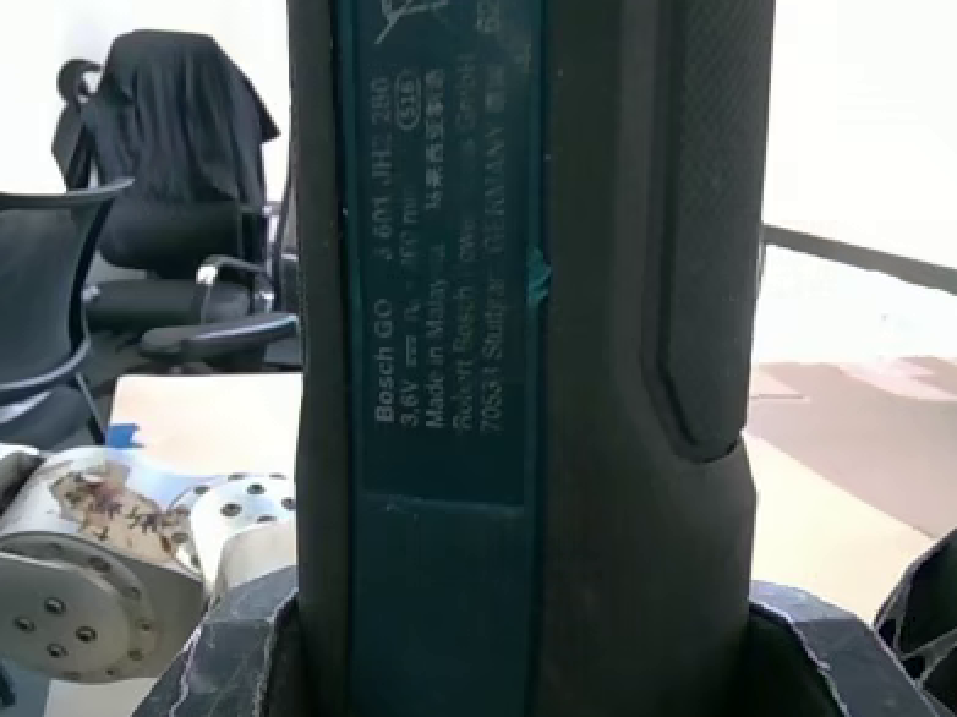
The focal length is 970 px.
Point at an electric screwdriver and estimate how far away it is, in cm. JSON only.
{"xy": [529, 84], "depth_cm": 5.9}
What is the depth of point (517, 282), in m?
0.062
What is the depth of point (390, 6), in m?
0.060
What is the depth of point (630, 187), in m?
0.061
